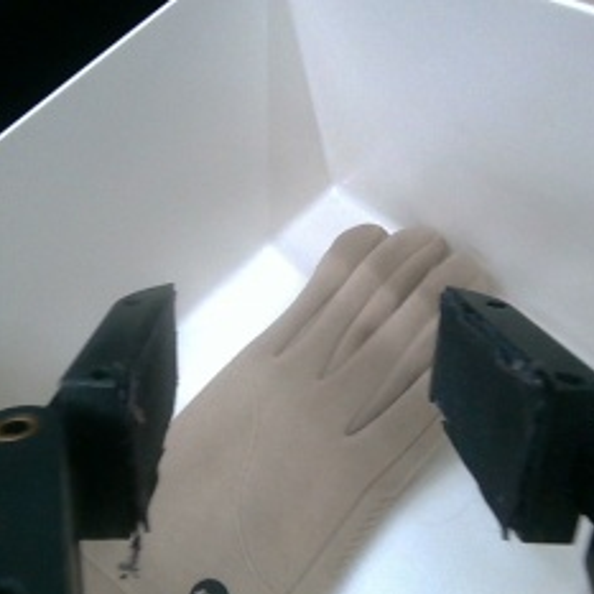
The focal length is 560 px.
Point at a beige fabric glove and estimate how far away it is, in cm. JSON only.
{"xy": [302, 439], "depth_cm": 20.8}
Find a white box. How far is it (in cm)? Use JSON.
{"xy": [562, 128], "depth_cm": 15.4}
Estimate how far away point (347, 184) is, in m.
0.291
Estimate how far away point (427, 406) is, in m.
0.197
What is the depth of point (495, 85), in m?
0.163
